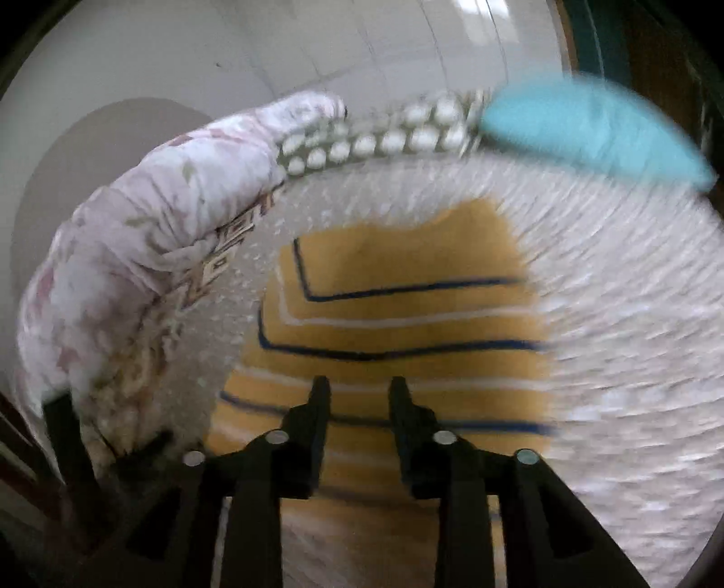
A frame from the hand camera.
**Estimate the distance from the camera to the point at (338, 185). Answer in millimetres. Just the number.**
471

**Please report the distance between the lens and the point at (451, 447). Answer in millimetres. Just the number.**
72

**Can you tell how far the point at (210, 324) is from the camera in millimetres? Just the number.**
321

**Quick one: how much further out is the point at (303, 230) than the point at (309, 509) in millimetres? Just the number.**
286

